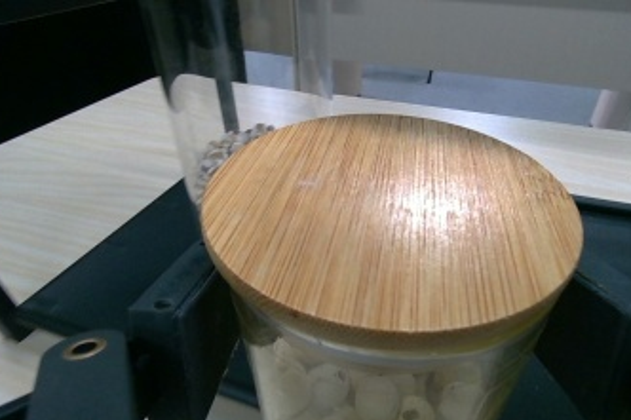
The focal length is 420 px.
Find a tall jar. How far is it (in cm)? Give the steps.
Location: (392, 229)
Edge pixels: (232, 285), (563, 285)
Apparent span = 563 - 232 = 331 px
Physical span: about 5.2 cm
Depth = focal length * physical span / apparent span = 420 * 5.2 / 331 = 6.6 cm
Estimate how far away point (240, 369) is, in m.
0.200
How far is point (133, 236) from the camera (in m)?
0.296
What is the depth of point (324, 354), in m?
0.063
